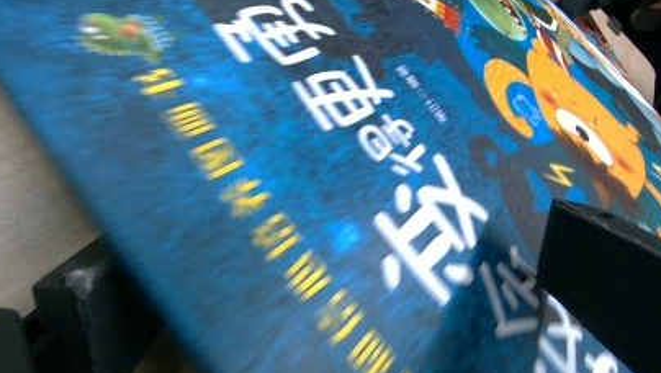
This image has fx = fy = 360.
Between the spot at <382, 314> and the spot at <455, 162>, the lens is nearest to the spot at <382, 314>.
Measured from the camera, the spot at <314, 146> is 0.081 m away.
The image puts the spot at <440, 31> at a depth of 0.139 m.
Straight-line distance, the spot at <296, 175> to the spot at <440, 31>: 0.100 m.
In camera coordinates, the spot at <296, 175> has a depth of 0.075 m.
Measured in 3D, the distance from the spot at <455, 162> to the spot at <643, 172> is 0.135 m.
The spot at <643, 172> and the spot at <503, 236> differ in depth, and the closer of them is the spot at <503, 236>.
